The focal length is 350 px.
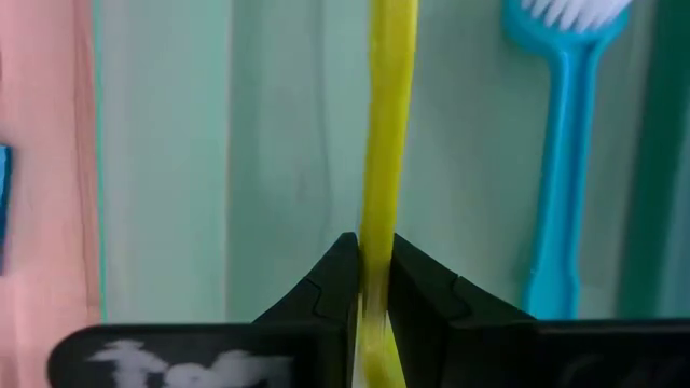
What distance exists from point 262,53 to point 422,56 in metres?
0.07

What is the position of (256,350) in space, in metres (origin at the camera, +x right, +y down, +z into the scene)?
(-0.008, 0.015, 0.033)

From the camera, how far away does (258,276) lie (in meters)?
0.15

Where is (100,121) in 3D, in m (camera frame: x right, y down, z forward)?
(-0.104, -0.030, 0.149)

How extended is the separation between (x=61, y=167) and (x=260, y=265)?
0.317ft

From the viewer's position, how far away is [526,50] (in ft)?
0.46

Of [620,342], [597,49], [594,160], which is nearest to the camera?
[620,342]

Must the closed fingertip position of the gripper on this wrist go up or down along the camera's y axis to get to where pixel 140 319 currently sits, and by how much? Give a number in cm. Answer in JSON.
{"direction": "down", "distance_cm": 3.9}

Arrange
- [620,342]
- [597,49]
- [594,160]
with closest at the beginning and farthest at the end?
[620,342], [597,49], [594,160]

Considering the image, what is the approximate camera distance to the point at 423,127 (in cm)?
14.3

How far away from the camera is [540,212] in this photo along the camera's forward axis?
13.9 centimetres

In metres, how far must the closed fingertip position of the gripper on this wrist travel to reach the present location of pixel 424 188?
0.05

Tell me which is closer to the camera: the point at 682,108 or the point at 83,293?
the point at 682,108

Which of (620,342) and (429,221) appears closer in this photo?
(620,342)

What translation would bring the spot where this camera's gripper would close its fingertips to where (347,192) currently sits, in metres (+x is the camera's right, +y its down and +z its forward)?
(-0.009, -0.018, 0.039)

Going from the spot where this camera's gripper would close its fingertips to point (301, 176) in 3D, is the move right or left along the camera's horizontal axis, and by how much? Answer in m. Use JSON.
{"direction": "left", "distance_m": 0.028}

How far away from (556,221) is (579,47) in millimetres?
63

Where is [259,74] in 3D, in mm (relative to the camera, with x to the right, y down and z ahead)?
(-35, -48, 145)

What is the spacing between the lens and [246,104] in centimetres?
14.6

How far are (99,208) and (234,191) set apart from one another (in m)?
0.06

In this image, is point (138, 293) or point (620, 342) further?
point (138, 293)

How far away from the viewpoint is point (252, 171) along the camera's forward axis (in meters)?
0.15

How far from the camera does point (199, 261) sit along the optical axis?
15.3 cm

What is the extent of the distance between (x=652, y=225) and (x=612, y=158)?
0.102 ft

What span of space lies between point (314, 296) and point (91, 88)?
5.70 inches

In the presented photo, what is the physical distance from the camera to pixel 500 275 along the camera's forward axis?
14.7cm

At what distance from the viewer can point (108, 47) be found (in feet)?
0.48
